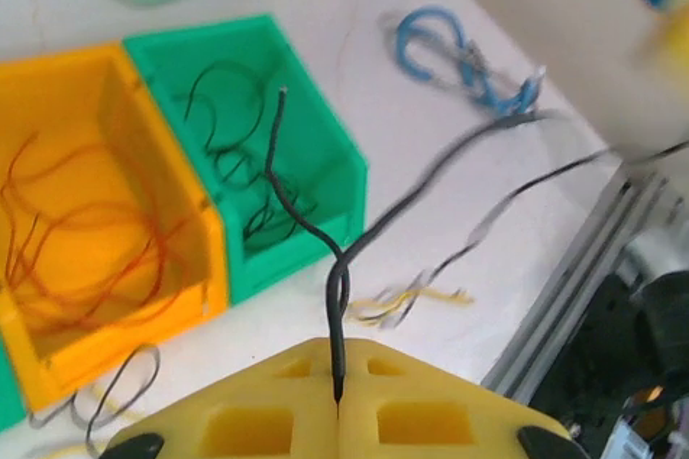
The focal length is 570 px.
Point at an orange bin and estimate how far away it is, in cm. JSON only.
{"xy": [87, 217], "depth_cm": 37.3}
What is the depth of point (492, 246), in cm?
53.2
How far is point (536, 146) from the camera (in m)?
0.63
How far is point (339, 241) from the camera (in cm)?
41.7
